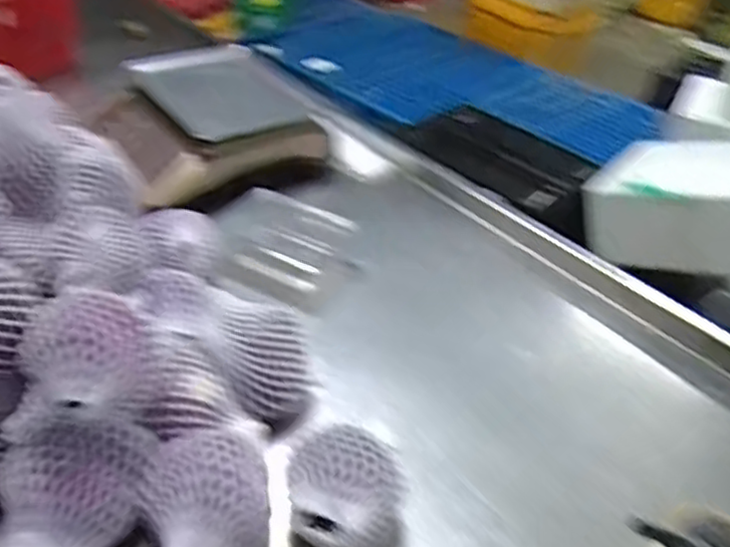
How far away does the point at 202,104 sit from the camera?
1.48m

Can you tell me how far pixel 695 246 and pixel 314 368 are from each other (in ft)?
5.12

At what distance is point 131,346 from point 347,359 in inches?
12.86

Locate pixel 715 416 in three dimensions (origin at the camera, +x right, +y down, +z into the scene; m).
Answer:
(0.392, 0.161, 0.843)

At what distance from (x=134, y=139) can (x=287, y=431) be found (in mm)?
675

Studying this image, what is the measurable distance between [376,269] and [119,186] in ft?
1.23

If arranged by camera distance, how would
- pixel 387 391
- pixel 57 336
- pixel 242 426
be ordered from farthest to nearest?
1. pixel 387 391
2. pixel 242 426
3. pixel 57 336

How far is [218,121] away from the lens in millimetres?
1534

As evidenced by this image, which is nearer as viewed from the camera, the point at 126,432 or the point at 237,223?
the point at 126,432

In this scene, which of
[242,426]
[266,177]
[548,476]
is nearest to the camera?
[242,426]

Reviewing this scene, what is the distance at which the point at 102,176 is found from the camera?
0.87 m

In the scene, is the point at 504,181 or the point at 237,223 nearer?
the point at 237,223

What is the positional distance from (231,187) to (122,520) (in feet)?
2.13

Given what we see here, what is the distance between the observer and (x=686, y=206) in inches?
84.14

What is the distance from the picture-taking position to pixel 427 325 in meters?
0.97

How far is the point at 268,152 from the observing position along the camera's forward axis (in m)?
1.18

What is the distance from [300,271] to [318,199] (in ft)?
0.98

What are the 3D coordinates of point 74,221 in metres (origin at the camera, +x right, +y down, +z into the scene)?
(-0.311, -0.056, 0.748)

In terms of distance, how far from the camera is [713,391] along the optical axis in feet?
2.98

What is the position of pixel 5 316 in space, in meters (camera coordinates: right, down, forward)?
(-0.331, 0.040, 0.638)

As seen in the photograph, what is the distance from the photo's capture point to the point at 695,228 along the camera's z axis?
207.6 centimetres

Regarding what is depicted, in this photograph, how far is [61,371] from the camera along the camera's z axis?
0.59m

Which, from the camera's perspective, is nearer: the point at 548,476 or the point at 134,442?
the point at 134,442
